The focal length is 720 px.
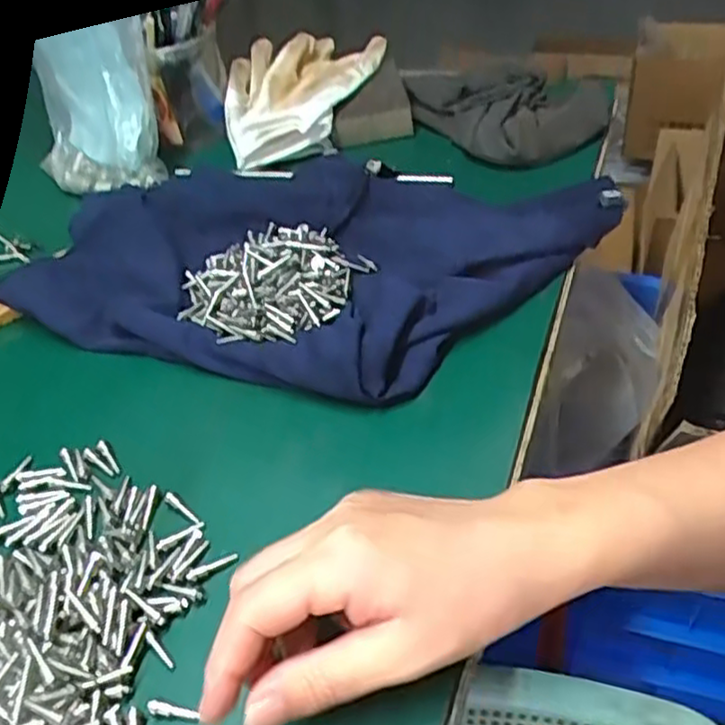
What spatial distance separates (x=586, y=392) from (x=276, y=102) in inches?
14.82

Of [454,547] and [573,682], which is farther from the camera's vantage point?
[573,682]

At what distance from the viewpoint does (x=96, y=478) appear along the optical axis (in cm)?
38.3

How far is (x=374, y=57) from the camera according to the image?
0.653m

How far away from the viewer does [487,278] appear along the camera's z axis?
1.409ft

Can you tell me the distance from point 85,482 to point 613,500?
264 millimetres

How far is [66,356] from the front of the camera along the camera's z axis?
461 mm

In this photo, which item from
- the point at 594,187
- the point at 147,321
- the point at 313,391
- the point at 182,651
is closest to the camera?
the point at 182,651

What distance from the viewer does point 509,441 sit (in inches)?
15.09

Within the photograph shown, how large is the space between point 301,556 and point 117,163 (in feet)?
1.445

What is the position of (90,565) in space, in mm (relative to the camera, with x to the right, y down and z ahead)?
(-127, 95, 337)

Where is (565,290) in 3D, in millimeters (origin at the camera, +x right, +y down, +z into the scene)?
(127, -45, 449)

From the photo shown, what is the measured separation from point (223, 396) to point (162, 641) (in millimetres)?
149

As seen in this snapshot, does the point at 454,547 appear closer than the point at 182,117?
Yes

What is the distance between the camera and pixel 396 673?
24.4 cm

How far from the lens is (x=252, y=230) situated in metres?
0.519

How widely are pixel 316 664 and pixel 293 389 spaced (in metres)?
0.179

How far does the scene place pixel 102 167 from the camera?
59.5 cm

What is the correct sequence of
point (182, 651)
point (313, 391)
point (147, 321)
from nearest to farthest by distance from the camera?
point (182, 651), point (313, 391), point (147, 321)

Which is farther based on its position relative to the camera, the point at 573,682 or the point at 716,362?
the point at 716,362

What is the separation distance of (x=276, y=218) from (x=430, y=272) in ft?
0.473

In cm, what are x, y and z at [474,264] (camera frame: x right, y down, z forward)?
(6.7, -5.8, 42.8)

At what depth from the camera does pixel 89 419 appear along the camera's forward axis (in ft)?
1.473
